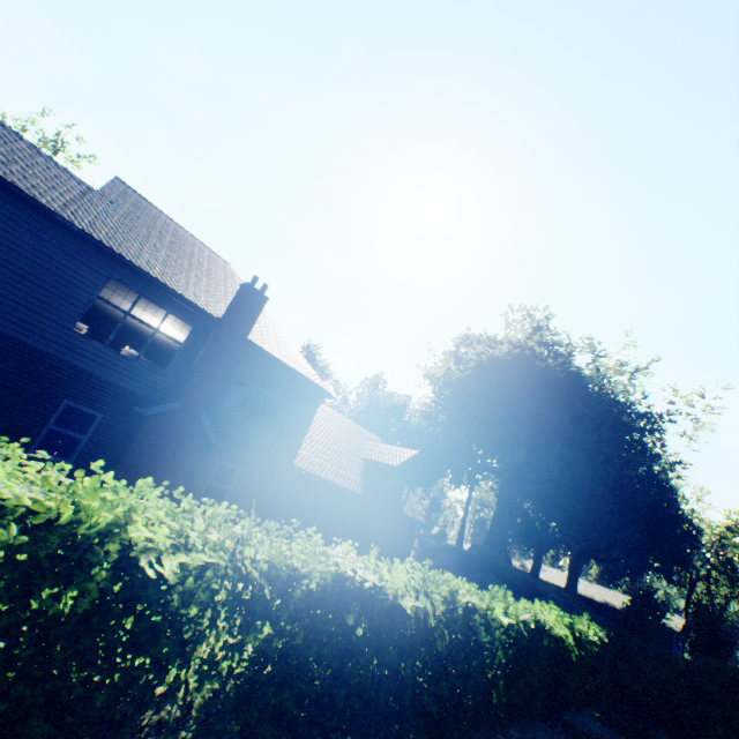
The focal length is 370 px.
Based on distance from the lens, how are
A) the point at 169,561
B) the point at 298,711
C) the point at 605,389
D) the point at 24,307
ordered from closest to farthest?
the point at 169,561
the point at 298,711
the point at 24,307
the point at 605,389

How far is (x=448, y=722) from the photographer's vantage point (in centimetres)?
636

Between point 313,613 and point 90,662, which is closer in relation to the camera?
point 90,662

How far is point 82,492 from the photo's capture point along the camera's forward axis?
2.93 meters

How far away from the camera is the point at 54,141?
1123 inches

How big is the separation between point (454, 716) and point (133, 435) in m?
11.0

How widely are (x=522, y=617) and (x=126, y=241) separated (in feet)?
51.8

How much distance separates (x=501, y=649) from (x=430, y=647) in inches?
116

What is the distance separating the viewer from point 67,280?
10.5m

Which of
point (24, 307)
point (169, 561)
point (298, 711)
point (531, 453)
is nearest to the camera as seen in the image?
point (169, 561)

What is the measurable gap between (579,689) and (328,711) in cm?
1090

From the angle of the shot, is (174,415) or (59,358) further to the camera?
(174,415)

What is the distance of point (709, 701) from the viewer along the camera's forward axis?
43.8ft

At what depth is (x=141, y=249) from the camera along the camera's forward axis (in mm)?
12430

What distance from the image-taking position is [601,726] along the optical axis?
10602mm

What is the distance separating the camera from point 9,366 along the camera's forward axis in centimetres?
972

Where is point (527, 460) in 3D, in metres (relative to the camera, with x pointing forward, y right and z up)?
(44.06, 18.80, -10.81)

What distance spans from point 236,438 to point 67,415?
5116 mm

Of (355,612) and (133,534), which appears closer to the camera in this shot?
(133,534)

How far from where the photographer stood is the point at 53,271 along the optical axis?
1030 cm

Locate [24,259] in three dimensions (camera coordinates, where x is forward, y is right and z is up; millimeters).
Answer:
(9891, -9226, 2952)

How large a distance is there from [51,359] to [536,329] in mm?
42236

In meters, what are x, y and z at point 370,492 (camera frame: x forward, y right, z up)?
(19.11, 0.03, -6.36)
